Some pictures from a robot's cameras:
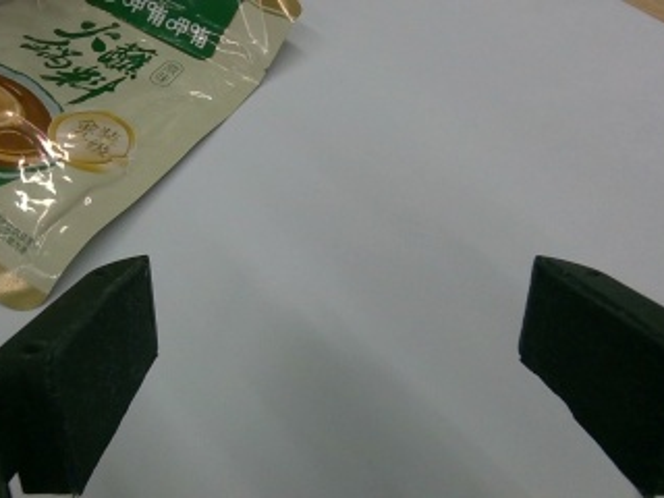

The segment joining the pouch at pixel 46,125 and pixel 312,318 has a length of 119 millimeters.
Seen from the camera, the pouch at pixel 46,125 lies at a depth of 156 millimeters.
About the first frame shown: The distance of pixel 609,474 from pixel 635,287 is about 74 millimeters.
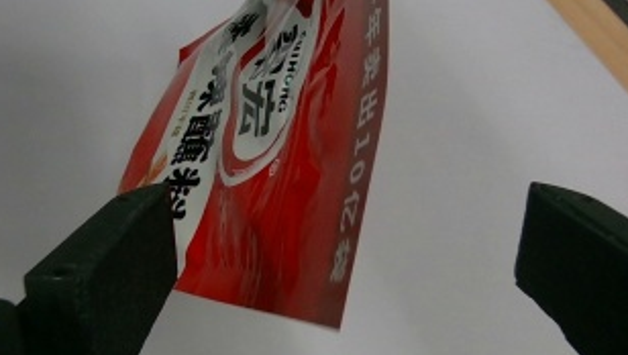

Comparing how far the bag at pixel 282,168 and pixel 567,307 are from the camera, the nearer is pixel 567,307.
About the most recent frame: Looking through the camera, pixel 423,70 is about 349 millimeters away.
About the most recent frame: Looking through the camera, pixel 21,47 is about 305 millimeters away.
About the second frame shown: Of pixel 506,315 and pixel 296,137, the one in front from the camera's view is pixel 296,137.
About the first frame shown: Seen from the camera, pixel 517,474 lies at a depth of 136 millimeters.
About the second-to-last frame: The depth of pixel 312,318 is 150 millimeters.
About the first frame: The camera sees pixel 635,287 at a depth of 181 millimeters.
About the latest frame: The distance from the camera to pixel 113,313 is 70 millimeters.
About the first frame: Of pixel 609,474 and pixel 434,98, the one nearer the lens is pixel 609,474.
